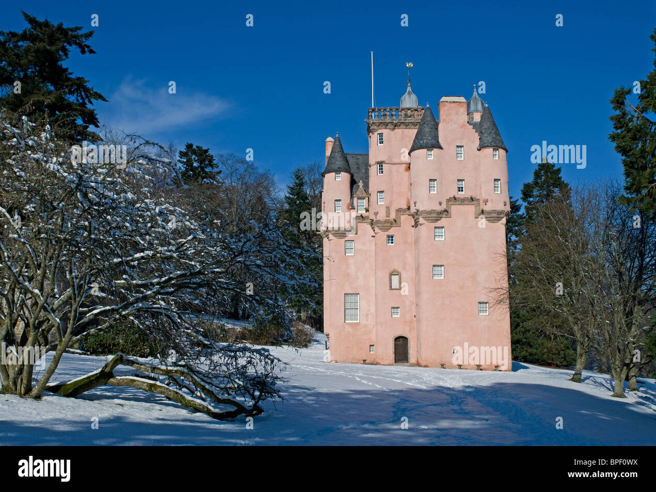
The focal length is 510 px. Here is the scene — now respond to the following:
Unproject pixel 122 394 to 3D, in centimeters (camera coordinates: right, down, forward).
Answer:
(-553, 399, 1367)

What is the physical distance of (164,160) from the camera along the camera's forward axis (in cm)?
1090

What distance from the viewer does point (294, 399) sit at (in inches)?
652

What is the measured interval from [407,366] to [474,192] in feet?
41.1

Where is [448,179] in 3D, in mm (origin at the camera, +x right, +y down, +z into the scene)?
(8188, -4535, 34566)

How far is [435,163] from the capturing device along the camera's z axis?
3438 centimetres

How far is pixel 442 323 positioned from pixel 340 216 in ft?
34.6

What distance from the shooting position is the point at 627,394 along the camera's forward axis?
25.5 metres

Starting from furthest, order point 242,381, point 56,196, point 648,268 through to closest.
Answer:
1. point 648,268
2. point 242,381
3. point 56,196

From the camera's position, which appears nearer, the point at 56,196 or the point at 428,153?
the point at 56,196

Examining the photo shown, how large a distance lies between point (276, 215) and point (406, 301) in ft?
83.2

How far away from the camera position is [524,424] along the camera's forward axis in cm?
1570

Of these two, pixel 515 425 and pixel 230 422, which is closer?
pixel 230 422

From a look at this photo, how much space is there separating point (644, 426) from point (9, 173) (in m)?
20.4

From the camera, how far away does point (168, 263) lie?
12.7 meters

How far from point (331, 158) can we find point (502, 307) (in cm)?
1605

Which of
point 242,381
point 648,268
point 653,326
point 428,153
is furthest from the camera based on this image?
point 428,153

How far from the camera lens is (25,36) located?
2813 centimetres

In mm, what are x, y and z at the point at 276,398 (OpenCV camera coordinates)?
(-1651, 4939, 16422)

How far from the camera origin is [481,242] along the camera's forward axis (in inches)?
1334

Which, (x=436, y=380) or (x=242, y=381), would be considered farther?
(x=436, y=380)

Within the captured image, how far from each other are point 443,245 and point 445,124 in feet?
27.9

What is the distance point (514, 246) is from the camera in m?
50.6
